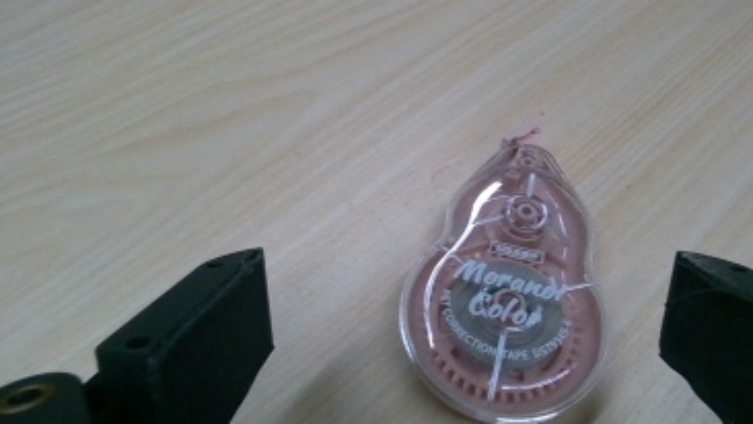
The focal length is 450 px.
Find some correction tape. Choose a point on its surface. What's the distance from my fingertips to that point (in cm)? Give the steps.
Where the fingertips would meet: at (464, 277), depth ≈ 11.4 cm
Correction tape: at (503, 336), depth ≈ 11.2 cm
Forward = object depth - fingertip depth = 11.2 - 11.4 = -0.2 cm
Right of the fingertips ≈ 1.0 cm
Down from the fingertips ≈ 1.5 cm
Total distance = sqrt(forward^2 + right^2 + down^2) = sqrt((-0.2)^2 + 1.0^2 + 1.5^2) = 1.8 cm
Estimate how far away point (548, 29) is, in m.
0.191
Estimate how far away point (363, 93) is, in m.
0.167
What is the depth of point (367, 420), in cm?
10.9
